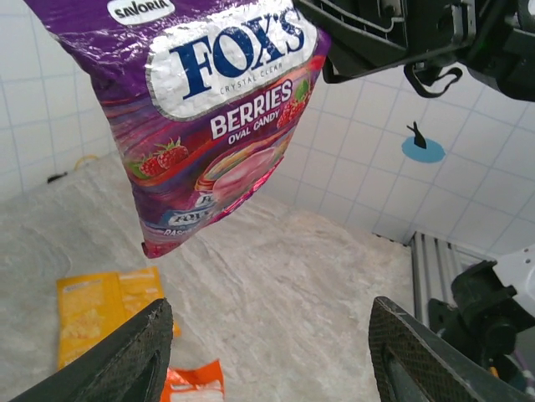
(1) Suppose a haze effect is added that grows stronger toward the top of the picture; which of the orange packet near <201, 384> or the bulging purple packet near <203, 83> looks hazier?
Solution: the bulging purple packet
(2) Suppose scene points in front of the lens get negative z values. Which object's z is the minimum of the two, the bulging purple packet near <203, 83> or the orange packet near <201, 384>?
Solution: the orange packet
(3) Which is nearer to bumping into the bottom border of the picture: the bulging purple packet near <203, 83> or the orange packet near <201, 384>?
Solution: the orange packet
